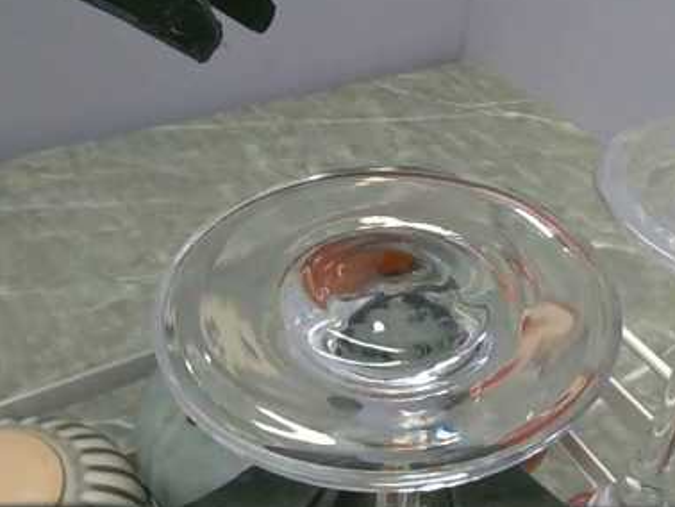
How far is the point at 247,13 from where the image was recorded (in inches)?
12.50

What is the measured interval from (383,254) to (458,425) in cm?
3.5

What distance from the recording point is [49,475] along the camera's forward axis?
9.78 inches

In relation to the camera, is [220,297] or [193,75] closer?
[220,297]

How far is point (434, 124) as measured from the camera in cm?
70.0

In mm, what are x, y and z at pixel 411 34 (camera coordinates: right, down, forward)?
(85, -245, 800)

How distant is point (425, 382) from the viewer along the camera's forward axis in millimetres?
97

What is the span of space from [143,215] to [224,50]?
216 mm

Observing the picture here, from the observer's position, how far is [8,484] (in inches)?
9.64

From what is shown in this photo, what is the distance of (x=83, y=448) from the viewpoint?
26.3 centimetres

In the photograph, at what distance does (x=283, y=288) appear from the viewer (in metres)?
0.11

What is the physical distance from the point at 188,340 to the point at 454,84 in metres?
0.72

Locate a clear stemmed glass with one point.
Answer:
[386, 320]

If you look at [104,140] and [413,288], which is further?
[104,140]

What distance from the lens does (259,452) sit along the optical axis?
8.5 cm

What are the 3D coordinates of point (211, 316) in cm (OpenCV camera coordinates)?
(-1.8, 0.9, 10.4)

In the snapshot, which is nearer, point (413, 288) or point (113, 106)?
point (413, 288)

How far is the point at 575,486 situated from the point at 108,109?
54.1 cm
